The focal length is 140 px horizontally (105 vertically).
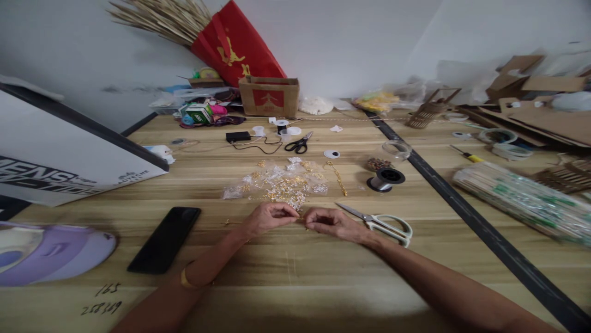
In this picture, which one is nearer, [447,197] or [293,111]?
[447,197]

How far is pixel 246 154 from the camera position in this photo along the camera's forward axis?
531mm

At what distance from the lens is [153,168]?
44.0cm

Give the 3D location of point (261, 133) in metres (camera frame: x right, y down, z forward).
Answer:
(-0.120, -0.202, 0.610)

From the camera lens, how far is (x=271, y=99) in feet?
2.112

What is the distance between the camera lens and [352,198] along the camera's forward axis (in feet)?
1.271

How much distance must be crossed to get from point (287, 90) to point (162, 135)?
2.007ft

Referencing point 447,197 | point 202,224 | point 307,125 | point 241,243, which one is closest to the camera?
point 241,243

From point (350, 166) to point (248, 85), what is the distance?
0.592 metres

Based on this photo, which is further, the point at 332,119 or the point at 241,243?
the point at 332,119

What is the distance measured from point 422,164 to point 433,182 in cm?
9.5

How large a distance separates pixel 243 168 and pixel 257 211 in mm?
241

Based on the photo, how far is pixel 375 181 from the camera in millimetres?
414

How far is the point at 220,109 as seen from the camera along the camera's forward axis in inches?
28.98

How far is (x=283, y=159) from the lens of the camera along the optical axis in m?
0.503

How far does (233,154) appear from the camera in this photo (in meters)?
0.533

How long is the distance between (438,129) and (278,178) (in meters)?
0.766

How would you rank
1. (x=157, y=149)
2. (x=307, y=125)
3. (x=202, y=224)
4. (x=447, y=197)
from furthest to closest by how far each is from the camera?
(x=307, y=125), (x=157, y=149), (x=447, y=197), (x=202, y=224)

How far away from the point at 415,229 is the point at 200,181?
59.7 centimetres

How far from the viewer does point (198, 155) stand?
53.6cm

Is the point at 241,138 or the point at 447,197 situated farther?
the point at 241,138

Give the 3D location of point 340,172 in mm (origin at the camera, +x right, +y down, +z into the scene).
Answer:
(165, 11, 460)

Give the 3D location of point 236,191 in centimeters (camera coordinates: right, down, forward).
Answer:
(-15.2, 8.3, 41.2)
